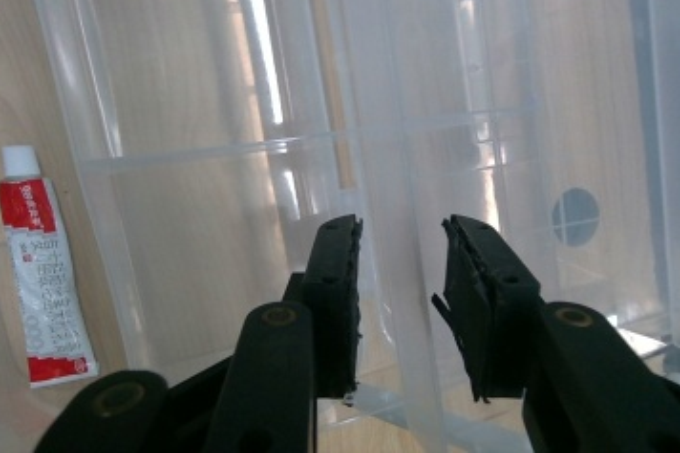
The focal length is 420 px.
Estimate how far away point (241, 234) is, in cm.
26.8
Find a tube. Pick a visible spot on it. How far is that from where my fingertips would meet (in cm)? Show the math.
Where the fingertips would meet: pixel (400, 247), depth ≈ 11.2 cm
Tube: pixel (44, 272), depth ≈ 22.0 cm
Forward = object depth - fingertip depth = 22.0 - 11.2 = 10.8 cm
Right of the fingertips ≈ -18.2 cm
Down from the fingertips ≈ 2.0 cm
Total distance = sqrt(forward^2 + right^2 + down^2) = sqrt(10.8^2 + (-18.2)^2 + 2.0^2) = 21.3 cm
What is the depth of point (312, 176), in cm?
27.9
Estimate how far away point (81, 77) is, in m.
0.235
